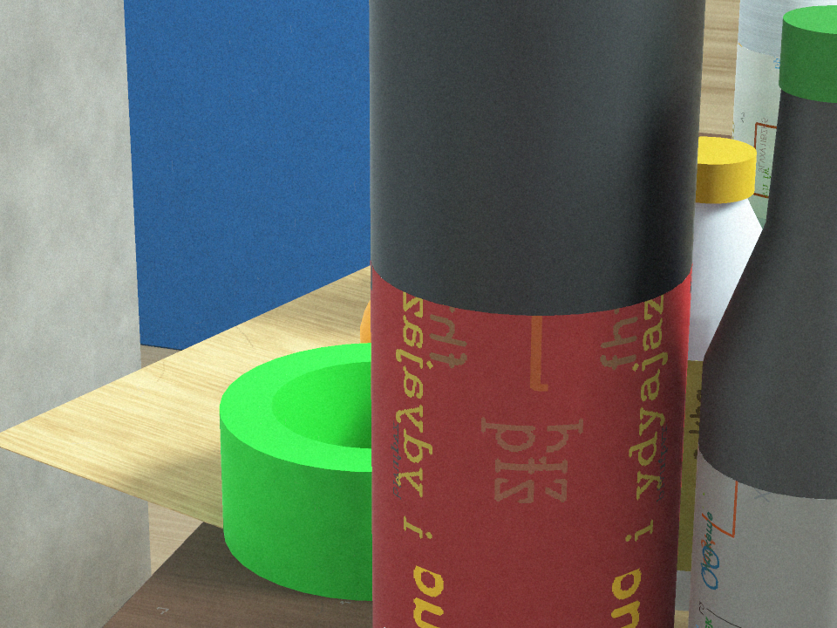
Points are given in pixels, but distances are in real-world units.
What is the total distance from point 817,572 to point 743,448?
37 millimetres

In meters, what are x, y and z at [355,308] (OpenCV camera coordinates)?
(-0.029, -0.003, 0.986)

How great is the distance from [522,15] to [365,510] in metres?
0.24

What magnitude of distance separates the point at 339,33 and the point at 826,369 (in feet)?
7.43

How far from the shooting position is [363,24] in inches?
108.34

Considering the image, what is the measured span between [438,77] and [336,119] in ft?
7.47

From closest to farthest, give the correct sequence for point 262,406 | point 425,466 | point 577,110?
point 577,110 < point 425,466 < point 262,406

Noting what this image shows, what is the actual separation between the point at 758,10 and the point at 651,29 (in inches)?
16.82

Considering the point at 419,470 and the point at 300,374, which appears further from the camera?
the point at 300,374

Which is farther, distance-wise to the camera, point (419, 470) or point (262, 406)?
point (262, 406)

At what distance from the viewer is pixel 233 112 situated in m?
2.86

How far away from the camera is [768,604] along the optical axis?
1.852ft

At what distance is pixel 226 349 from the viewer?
3.087 ft

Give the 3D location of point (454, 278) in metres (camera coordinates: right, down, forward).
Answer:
(0.009, -0.009, 0.560)

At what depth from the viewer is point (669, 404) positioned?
0.59 meters

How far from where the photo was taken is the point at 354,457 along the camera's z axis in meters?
0.73

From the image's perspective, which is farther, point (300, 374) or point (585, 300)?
point (300, 374)

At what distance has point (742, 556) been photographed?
565 millimetres

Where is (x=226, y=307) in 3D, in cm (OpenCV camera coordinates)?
(-26.1, -0.9, 296.3)

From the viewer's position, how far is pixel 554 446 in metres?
0.57

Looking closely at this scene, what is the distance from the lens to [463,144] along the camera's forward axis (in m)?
0.55

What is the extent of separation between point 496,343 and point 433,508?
0.05 m

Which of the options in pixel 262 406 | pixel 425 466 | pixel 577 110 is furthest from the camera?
pixel 262 406
